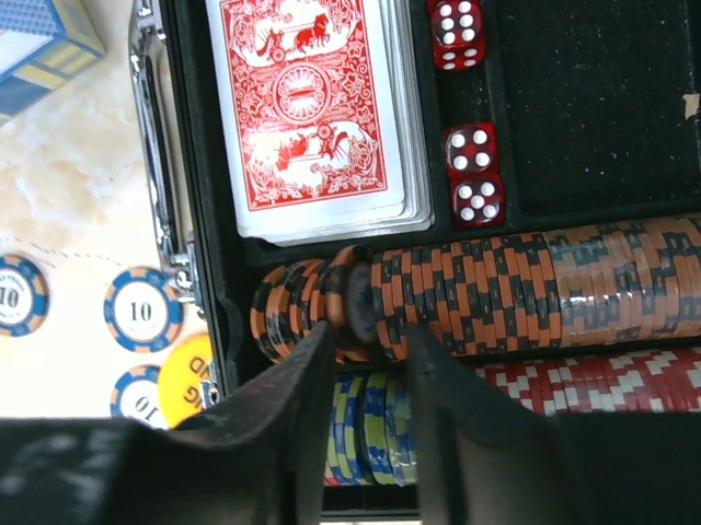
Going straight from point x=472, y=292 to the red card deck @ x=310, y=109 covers 8.6 centimeters.
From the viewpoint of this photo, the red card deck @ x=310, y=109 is 17.0 centimeters away.
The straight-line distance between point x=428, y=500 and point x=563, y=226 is 10.8 centimeters.
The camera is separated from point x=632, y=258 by 13.5 centimeters.
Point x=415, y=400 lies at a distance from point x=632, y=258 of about 8.0 centimeters.
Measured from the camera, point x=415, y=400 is 11.0 centimeters away.
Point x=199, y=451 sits 4.3 centimeters from the camera.
